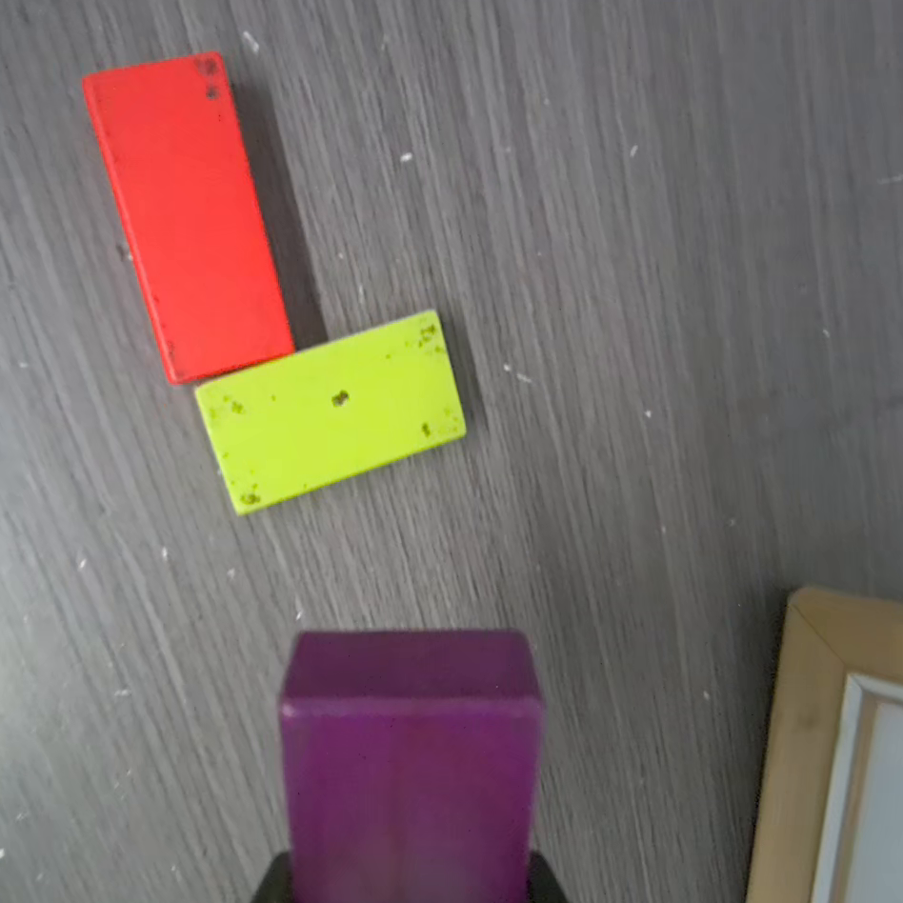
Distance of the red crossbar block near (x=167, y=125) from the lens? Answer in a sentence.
The distance between the lens and the red crossbar block near (x=167, y=125) is 5.5 inches.
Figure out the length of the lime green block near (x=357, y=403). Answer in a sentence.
The maximum extent of the lime green block near (x=357, y=403) is roughly 2.4 inches.
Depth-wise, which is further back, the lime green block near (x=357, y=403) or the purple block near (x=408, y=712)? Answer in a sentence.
Given the lime green block near (x=357, y=403) and the purple block near (x=408, y=712), the farther one from the lens is the lime green block.
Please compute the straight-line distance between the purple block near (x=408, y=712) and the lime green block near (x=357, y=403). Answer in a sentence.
The Euclidean distance from the purple block near (x=408, y=712) to the lime green block near (x=357, y=403) measures 3.8 inches.
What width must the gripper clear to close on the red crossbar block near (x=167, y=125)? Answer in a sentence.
The real width of the red crossbar block near (x=167, y=125) is roughly 1.2 inches.
